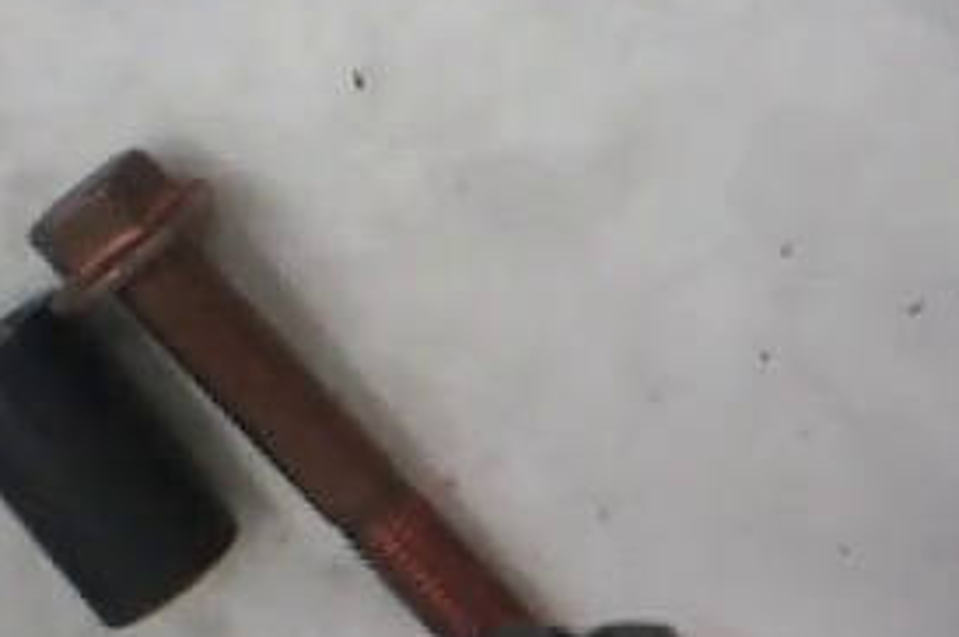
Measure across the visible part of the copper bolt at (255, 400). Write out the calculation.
Physical size: about 6.4 cm
Opposite edges: (89, 182), (434, 636)
Size in the image = sqrt((434 - 89)^2 + (636 - 182)^2) = 570 px
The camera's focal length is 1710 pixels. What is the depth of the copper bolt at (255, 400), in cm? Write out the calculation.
Depth = focal length * physical size / size in the image = 1710 * 6.4 / 570 = 19.2 cm
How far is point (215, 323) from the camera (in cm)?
18.1
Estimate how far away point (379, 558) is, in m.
0.192
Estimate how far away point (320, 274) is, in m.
0.192
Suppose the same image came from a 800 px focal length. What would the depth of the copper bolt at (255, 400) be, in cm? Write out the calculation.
Depth = focal length * physical size / size in the image = 800 * 6.4 / 570 = 9.0 cm
